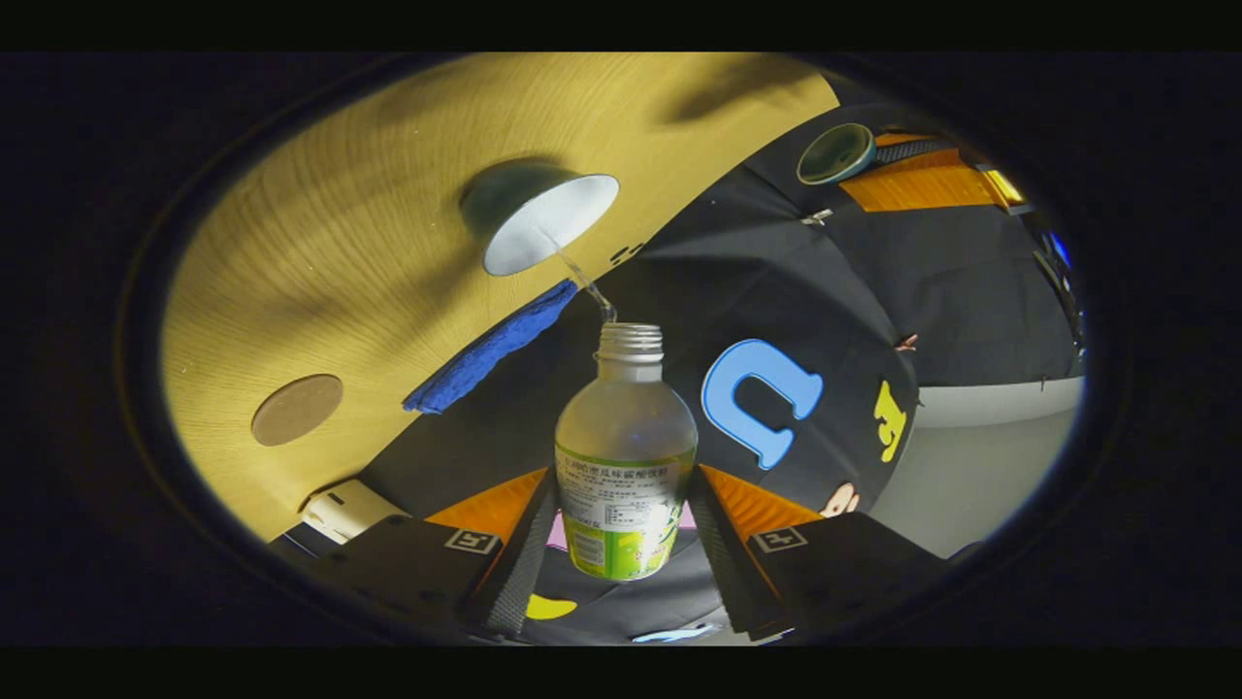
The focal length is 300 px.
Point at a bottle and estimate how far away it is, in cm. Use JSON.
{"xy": [627, 433], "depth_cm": 11.0}
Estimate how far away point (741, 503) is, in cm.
10.0
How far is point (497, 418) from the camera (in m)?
0.501
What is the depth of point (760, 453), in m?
0.594
